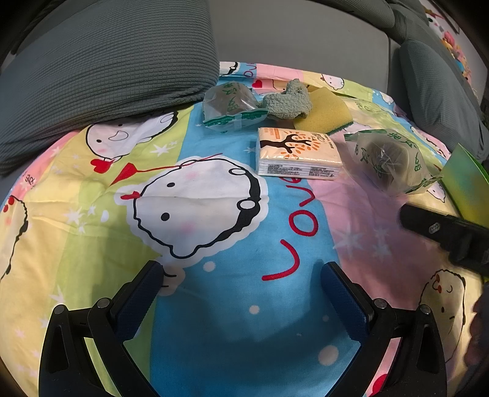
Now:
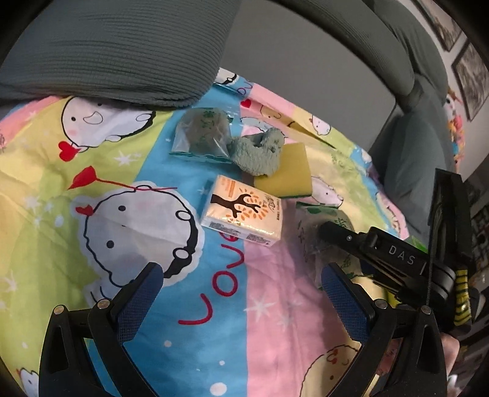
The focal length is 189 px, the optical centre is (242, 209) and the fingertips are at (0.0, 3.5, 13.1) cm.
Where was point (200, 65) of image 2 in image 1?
[200, 56]
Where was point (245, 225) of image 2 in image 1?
[303, 158]
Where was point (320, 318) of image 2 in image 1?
[414, 240]
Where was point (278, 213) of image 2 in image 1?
[330, 143]
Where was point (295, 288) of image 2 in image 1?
[377, 213]
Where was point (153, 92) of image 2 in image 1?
[168, 93]
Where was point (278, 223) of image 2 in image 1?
[334, 151]
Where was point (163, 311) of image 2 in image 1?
[242, 270]
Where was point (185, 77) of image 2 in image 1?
[191, 70]
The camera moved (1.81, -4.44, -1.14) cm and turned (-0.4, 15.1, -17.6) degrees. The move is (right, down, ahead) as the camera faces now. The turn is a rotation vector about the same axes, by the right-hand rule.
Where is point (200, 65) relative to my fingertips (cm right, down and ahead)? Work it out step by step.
Same point in image 1: (200, 56)
Lens distortion: too large to triangulate
Depth by eye: about 21.6 cm
Right of the camera: about -6.2 cm
Down from the camera: about -21.3 cm
From the fingertips = (right, down, depth) - fingertips = (-6.2, -21.3, 21.6) - (0.0, 3.5, 13.1) = (-6.2, -24.8, 8.5) cm
Between the fingers? no
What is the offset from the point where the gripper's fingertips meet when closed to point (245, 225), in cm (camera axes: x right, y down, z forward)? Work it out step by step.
Same point in image 1: (303, 158)
Lens distortion: small
Without the rotation = (303, 158) rotated by (0.4, -15.1, 17.6) degrees = (264, 172)
Shift in y = 172 - 225 = -53 px
Pixels from centre = 172 - 209 = -37 px
Depth = (focal length * move down - pixels from centre * move ahead) / shift = (189 * (-4.44) - (-37) * (-1.14)) / (-53) = (-839.16 - 42.18) / (-53) = -881.34 / (-53) = 16.6 cm
Right of the camera = (x - centre x) * depth / focal length = (245 - 242) * 16.6 / 189 = 0.3 cm
Down from the camera = (y - centre y) * depth / focal length = (225 - 209) * 16.6 / 189 = 1.4 cm
From the fingertips = (right, down, depth) - fingertips = (0.3, 1.4, 16.6) - (0.0, 3.5, 13.1) = (0.3, -2.1, 3.5) cm
Between the fingers? no
